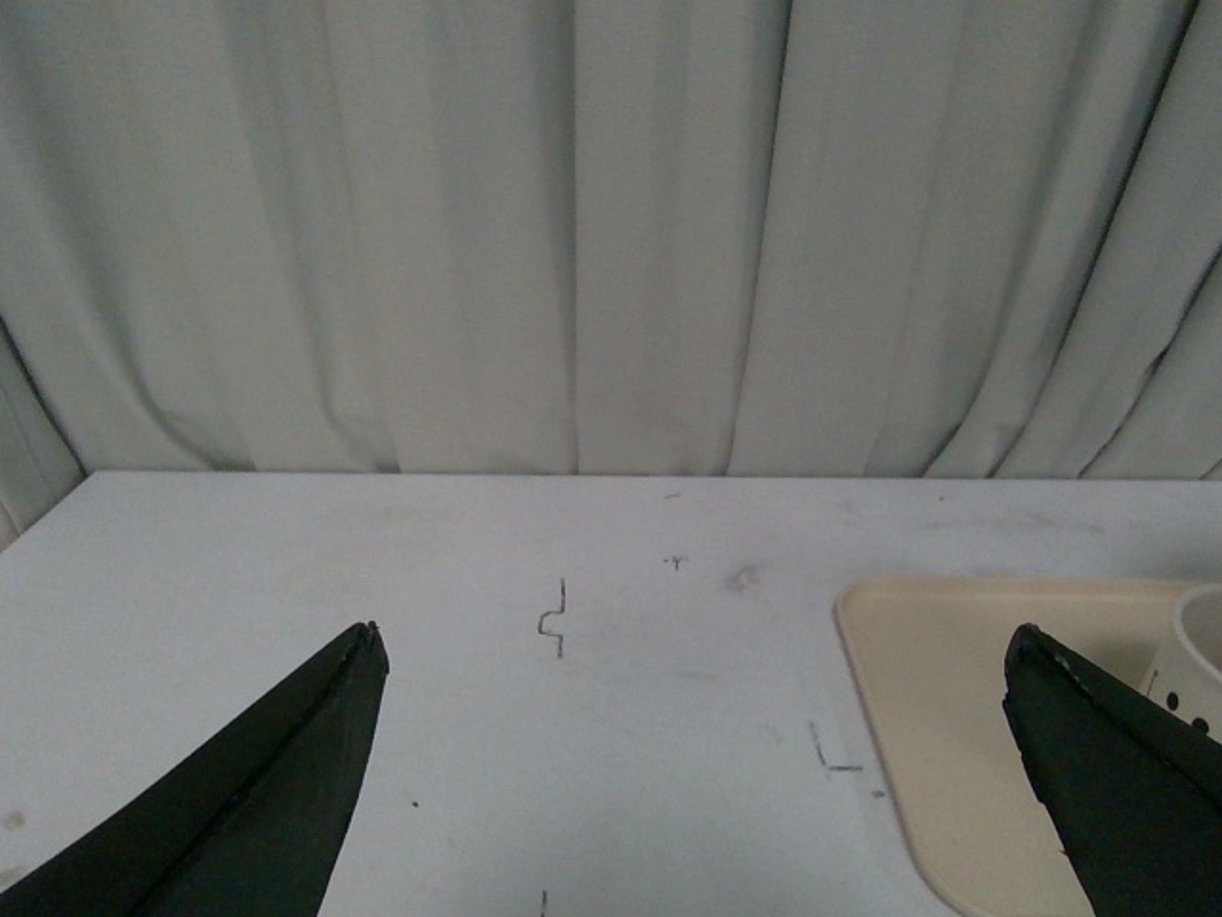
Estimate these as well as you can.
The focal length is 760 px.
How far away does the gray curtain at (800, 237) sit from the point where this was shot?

From where the picture was taken, the gray curtain at (800, 237) is about 19.2 inches away.

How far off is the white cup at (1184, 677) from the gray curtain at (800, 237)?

Measured point to point, the gray curtain at (800, 237) and the white cup at (1184, 677) are 12.4 inches apart.

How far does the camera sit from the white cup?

Seen from the camera, the white cup lies at a depth of 13.3 inches.

